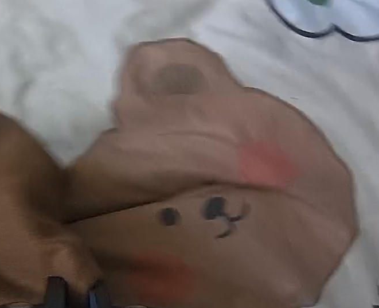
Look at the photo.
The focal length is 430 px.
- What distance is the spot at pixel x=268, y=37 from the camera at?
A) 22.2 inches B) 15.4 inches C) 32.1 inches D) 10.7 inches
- D
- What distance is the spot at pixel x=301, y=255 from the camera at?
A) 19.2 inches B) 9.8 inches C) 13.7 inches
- B
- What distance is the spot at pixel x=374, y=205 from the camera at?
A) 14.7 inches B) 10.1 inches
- B
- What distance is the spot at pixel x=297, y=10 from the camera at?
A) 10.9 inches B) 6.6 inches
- A
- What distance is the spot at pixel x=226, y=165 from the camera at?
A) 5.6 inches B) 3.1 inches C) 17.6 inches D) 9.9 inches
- D
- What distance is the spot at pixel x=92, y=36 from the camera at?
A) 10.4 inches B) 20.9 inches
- A
